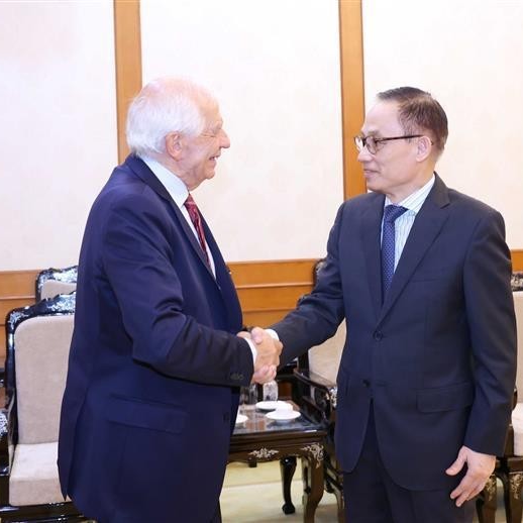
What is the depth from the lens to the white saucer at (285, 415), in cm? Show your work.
Edges: (265, 415), (300, 415)
True size across the view ~ 16.4 cm
Size in the image = 300 - 265 = 35 px
Focal length ~ 770 px
Depth = focal length * true size / size in the image = 770 * 16.4 / 35 = 360.8 cm
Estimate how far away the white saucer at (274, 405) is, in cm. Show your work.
Edges: (255, 407), (292, 405)
True size across the view ~ 18.1 cm
Size in the image = sqrt((292 - 255)**2 + (407 - 405)**2) = 37 px
Depth = focal length * true size / size in the image = 770 * 18.1 / 37 = 376.7 cm
